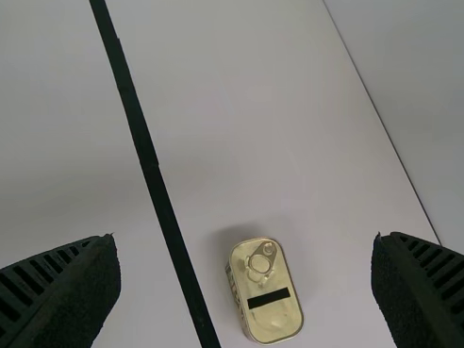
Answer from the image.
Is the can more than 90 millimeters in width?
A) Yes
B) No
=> B
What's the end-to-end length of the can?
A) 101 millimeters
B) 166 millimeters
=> A
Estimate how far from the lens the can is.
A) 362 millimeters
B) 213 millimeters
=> A
